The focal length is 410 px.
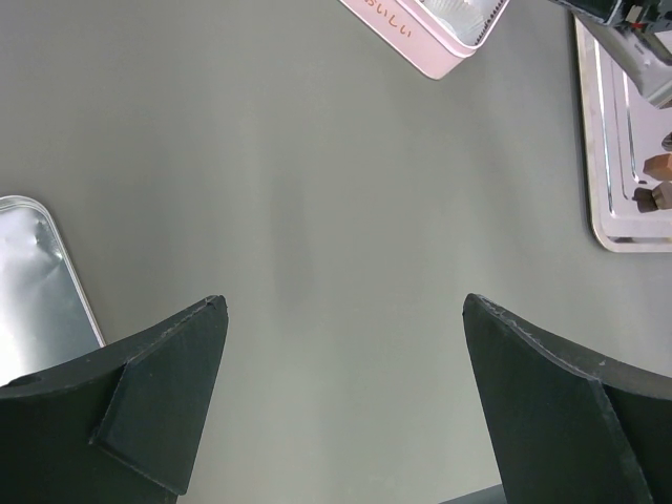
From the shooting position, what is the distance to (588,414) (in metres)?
0.072

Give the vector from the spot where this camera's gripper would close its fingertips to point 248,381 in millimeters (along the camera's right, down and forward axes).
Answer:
(-74, 83, 173)

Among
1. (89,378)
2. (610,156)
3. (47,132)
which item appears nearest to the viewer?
(89,378)

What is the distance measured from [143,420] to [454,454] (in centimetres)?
35.9

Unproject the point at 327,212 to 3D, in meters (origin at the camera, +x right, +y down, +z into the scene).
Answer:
(-0.012, -0.035, 0.356)

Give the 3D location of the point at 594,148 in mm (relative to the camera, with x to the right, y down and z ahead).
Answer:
(292, -120, 467)

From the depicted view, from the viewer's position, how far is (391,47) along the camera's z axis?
1.284 ft

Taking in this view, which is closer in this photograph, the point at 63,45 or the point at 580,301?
the point at 63,45

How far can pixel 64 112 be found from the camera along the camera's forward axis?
0.965 feet

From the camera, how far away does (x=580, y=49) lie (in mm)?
476

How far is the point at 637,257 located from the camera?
1.585 ft

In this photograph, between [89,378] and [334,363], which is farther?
[334,363]

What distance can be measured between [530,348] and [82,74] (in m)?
0.349

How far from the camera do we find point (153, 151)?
312 mm

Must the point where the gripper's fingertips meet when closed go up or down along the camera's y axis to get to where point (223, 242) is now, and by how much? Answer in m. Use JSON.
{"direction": "up", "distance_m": 0.028}

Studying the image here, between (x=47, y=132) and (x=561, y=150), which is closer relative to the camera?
(x=47, y=132)

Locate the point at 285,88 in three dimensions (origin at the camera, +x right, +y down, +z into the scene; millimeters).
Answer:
(-48, -141, 352)

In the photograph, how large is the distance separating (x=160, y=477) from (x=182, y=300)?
0.747 ft

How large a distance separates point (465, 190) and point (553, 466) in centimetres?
34.8

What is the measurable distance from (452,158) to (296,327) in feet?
0.730

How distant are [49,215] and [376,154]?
26.1 cm

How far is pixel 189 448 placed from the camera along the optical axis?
0.115m

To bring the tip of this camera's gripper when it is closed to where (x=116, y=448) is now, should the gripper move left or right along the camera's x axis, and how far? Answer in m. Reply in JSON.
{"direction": "left", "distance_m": 0.045}

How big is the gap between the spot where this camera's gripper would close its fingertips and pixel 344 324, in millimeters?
208

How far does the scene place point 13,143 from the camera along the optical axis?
0.926ft

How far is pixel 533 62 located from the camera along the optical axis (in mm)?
452

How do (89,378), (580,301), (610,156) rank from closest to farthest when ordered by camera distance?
(89,378), (580,301), (610,156)
